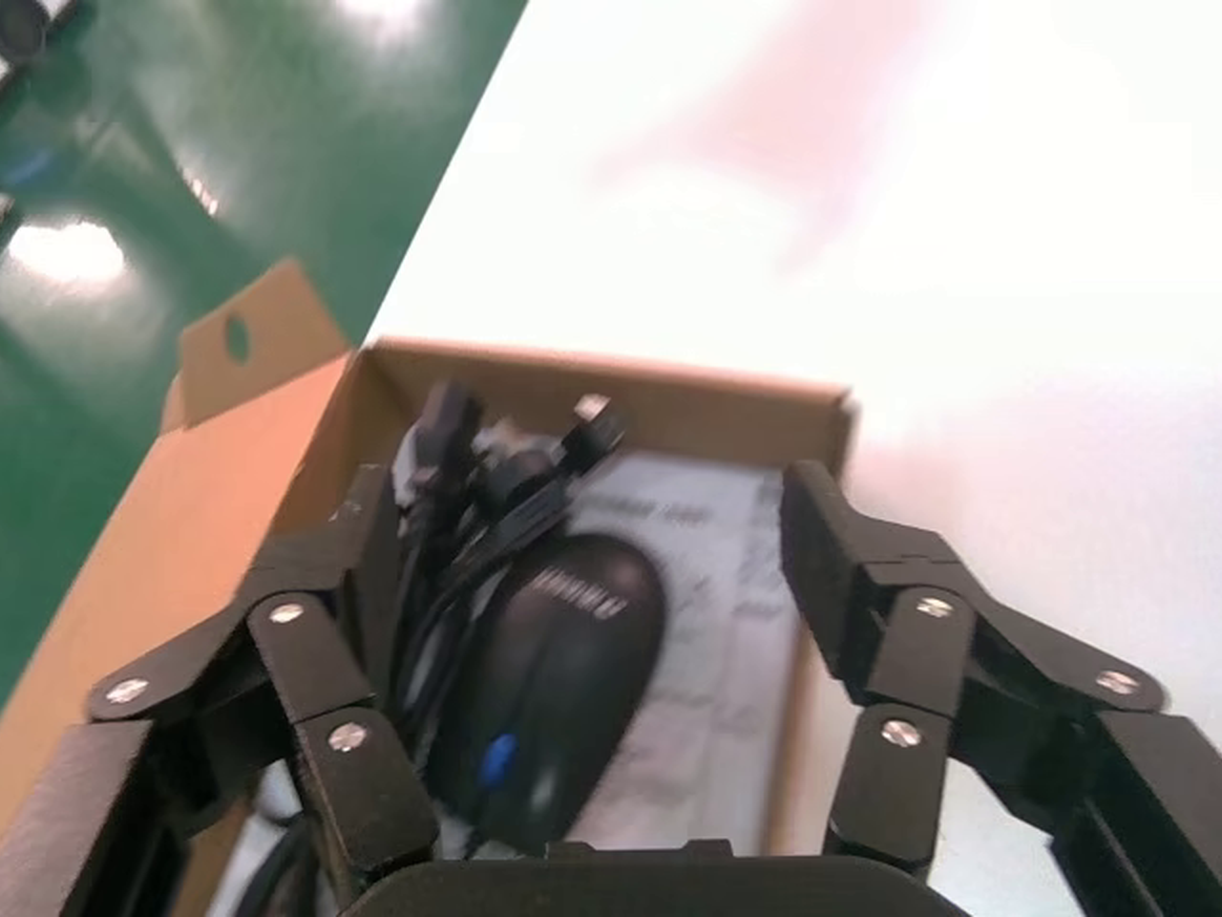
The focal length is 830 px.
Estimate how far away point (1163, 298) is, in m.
0.308
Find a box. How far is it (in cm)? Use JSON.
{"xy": [289, 405], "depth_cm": 32.3}
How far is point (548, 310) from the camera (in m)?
0.345
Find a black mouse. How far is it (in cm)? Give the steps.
Pixel: (566, 640)
Edge pixels: (475, 828), (619, 539)
Apparent size = sqrt((619 - 475)^2 + (828 - 539)^2) = 323 px
Real size ≈ 9.8 cm
Depth = focal length * real size / apparent size = 830 * 9.8 / 323 = 25.2 cm
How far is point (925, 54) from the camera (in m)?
0.393
